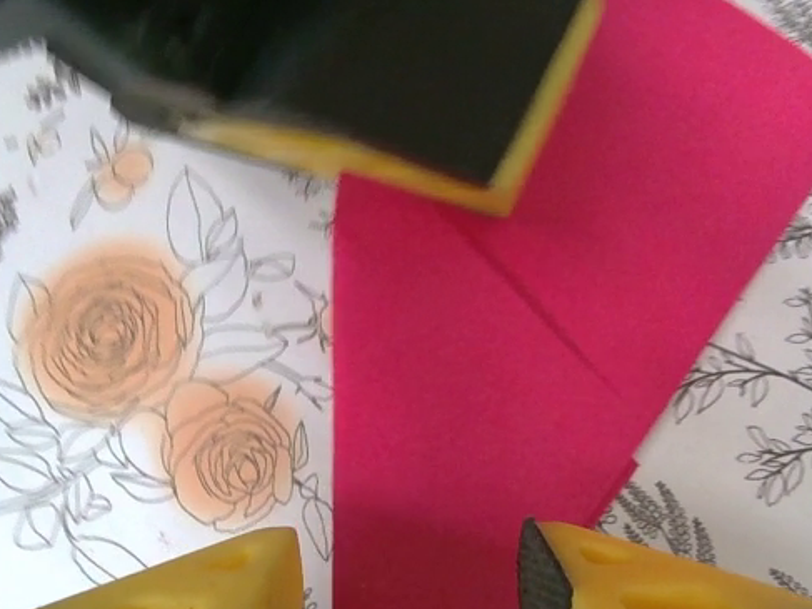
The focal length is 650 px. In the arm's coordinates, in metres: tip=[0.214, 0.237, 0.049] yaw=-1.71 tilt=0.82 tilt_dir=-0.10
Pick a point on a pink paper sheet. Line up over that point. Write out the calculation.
Pink paper sheet: at (511, 352)
Spot straight below the gripper: (421, 557)
Error right in the image ~ 0.020 m
Error up in the image ~ 0.040 m
Image right, in the arm's axes = (cos(yaw), sin(yaw)) = (cos(-1.71), sin(-1.71)) = (-0.139, -0.990)
Image up, in the arm's axes = (-sin(yaw), cos(yaw)) = (0.990, -0.139)
Move = error right * image right + error up * image up = 0.020 * (-0.139, -0.990) + 0.040 * (0.990, -0.139) = (0.037, -0.025) m
Goal = tip + move = (0.214, 0.237) + (0.037, -0.025) = (0.251, 0.212) m
Distance to move = sqrt(0.037**2 + (-0.025)**2) = 0.045 m
Lined up before moving (within 0.02 m)? 0.045 >= 0.02, so no
